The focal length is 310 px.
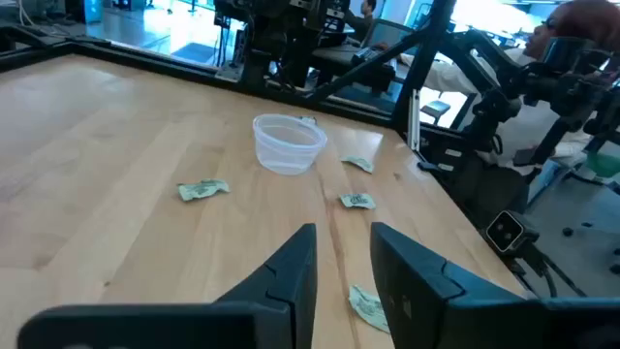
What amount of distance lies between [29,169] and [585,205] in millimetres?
3346

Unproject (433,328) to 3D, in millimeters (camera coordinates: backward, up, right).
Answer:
(-62, -30, 24)

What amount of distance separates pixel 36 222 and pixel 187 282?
0.451 ft

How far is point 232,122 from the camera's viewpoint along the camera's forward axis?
1.799ft

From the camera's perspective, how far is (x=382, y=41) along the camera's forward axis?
261.0 cm

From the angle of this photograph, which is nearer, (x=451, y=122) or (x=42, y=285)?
(x=42, y=285)

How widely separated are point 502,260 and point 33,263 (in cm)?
48.7

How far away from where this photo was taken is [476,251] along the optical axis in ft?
1.330

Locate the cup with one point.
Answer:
[288,142]

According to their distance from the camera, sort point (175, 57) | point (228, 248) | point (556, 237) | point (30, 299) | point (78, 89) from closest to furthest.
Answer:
point (30, 299) → point (228, 248) → point (78, 89) → point (175, 57) → point (556, 237)

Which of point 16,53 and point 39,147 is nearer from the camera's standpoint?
point 39,147

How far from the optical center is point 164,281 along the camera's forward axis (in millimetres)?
242

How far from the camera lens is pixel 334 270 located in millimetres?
300

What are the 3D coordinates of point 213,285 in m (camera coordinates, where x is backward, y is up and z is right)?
(-0.251, -0.086, -0.079)

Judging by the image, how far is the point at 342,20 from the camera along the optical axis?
0.531m

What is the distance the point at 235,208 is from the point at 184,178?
7.7cm

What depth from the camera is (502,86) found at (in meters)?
0.725

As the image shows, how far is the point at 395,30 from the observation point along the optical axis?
8.329ft
